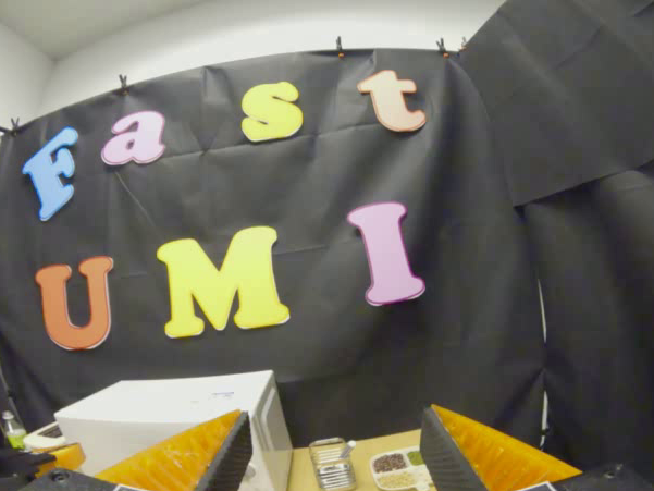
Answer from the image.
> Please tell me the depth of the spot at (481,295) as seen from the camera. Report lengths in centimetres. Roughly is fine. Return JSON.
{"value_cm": 94}
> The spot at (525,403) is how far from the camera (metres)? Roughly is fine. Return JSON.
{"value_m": 0.89}
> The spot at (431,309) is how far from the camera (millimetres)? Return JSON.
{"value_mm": 934}
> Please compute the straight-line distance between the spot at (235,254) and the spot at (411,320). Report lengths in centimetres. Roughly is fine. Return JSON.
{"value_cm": 53}
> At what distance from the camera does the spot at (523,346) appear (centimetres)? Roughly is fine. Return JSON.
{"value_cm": 91}
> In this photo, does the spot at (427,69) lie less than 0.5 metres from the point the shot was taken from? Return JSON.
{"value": false}
